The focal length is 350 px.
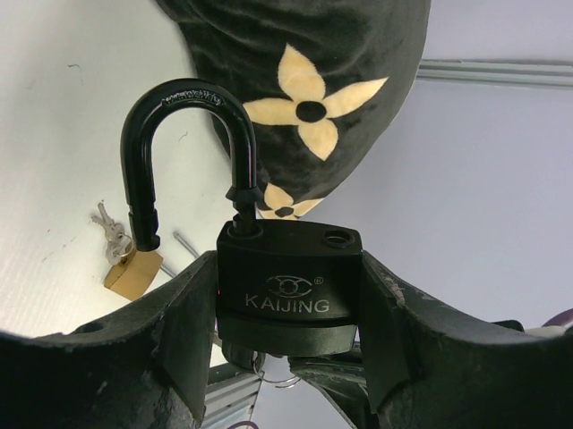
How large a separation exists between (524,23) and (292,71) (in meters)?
0.505

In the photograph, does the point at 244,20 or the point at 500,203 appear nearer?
the point at 244,20

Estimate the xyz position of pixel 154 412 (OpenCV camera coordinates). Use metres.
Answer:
(-0.030, 0.043, 0.074)

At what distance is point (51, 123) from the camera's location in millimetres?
274

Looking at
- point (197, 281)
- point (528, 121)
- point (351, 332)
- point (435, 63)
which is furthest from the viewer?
point (435, 63)

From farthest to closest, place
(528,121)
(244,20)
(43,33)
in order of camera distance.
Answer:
1. (528,121)
2. (244,20)
3. (43,33)

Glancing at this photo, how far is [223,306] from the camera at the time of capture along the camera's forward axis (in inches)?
5.27

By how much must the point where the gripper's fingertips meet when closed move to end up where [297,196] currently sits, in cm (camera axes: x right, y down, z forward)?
(1.1, -4.6, 38.3)

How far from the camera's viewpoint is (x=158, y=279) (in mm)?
416

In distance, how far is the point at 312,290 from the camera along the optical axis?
0.124 meters

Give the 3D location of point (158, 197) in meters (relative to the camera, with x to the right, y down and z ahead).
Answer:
(-0.148, -0.019, 0.389)

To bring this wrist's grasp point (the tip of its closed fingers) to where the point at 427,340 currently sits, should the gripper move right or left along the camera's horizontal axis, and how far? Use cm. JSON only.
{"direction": "right", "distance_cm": 2.8}

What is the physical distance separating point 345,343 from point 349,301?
19 millimetres

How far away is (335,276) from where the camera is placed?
12.4 centimetres

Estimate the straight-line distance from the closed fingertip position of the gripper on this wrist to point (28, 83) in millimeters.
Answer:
247

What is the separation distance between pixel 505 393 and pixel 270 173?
0.447 meters

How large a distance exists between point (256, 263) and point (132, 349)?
63 millimetres

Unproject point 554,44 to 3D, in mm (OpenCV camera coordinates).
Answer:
(467, -302, 615)

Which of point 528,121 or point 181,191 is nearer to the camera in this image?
point 181,191

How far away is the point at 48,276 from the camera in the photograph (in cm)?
29.9

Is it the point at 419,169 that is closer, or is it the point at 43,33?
the point at 43,33

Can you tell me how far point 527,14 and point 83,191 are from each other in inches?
27.76

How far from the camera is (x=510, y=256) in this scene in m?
0.628

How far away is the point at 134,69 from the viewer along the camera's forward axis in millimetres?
327

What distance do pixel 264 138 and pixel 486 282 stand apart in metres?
0.490

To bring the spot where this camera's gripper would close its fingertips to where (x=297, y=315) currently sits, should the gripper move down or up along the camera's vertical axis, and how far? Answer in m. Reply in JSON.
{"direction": "down", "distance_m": 0.018}

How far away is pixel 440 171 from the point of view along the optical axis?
0.710 meters
